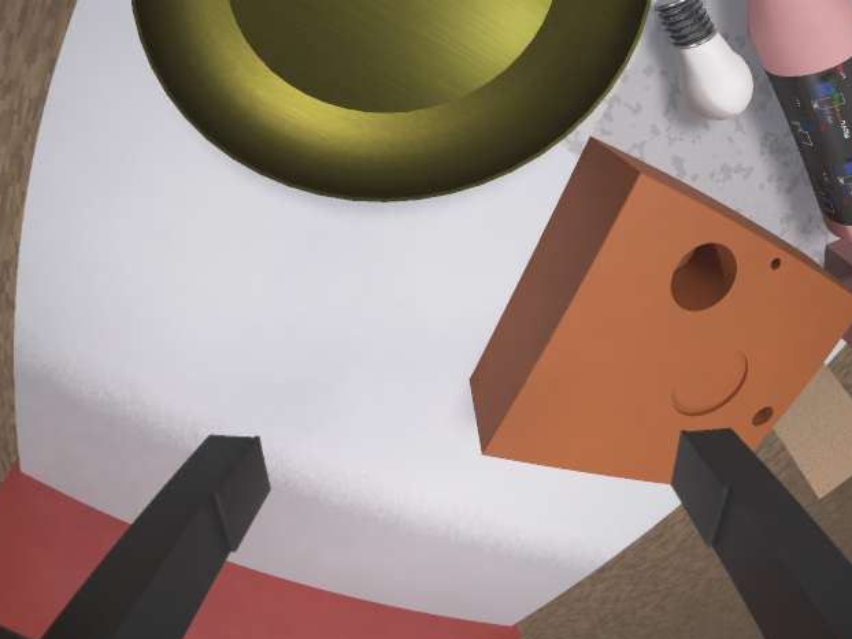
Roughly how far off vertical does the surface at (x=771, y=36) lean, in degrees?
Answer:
15
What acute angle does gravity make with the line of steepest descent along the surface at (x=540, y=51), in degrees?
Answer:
68
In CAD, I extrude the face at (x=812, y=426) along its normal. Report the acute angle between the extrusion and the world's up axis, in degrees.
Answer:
76
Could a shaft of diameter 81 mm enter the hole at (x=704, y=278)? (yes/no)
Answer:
No.
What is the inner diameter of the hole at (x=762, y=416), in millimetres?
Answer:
18
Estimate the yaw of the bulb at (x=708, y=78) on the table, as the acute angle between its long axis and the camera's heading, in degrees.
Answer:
34
